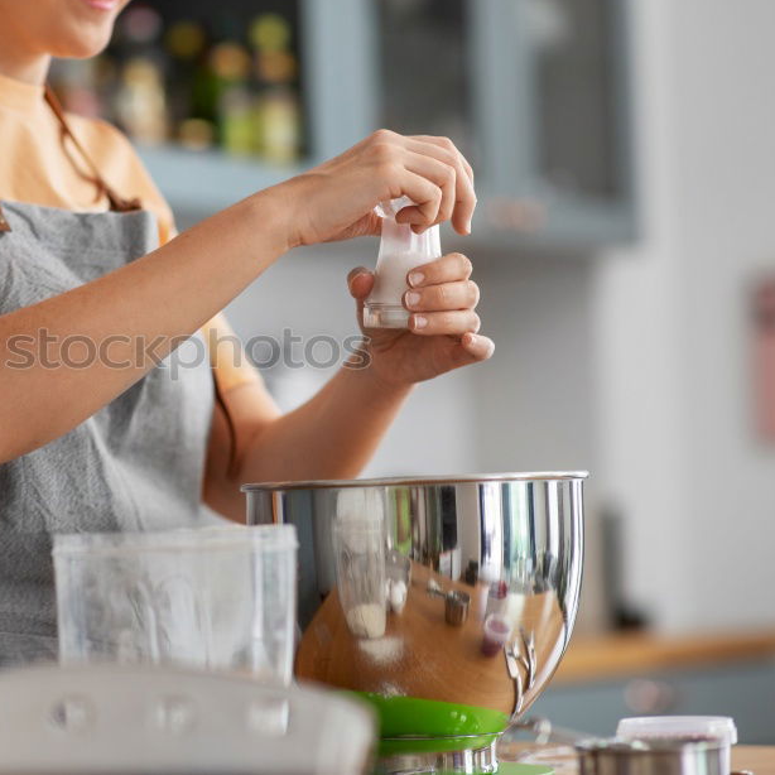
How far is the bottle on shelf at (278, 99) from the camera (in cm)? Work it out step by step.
Opposite edges: (269, 13), (281, 166)
Physical span ≈ 22.0 cm
Span in the image = √((281 − 269)² + (166 − 13)²) = 153 px
Focal length ≈ 3130 px
Distance from the camera = focal length × physical span ÷ span in the image = 3130 × 22.0 ÷ 153 = 450.1 cm
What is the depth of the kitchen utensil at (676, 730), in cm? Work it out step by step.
Opposite edges: (617, 724), (732, 747)
Physical span ≈ 6.9 cm
Span in the image = √((732 − 617)² + (747 − 724)²) = 117 px
Distance from the camera = focal length × physical span ÷ span in the image = 3130 × 6.9 ÷ 117 = 184.6 cm
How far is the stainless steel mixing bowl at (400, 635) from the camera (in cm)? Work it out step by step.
Opposite edges: (247, 519), (584, 519)
Physical span ≈ 19.9 cm
Span in the image = 584 − 247 = 337 px
Distance from the camera = focal length × physical span ÷ span in the image = 3130 × 19.9 ÷ 337 = 184.8 cm
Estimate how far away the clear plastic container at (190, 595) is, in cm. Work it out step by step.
Opposite edges: (55, 604), (296, 604)
Physical span ≈ 12.9 cm
Span in the image = 296 − 55 = 241 px
Distance from the camera = focal length × physical span ÷ span in the image = 3130 × 12.9 ÷ 241 = 167.5 cm
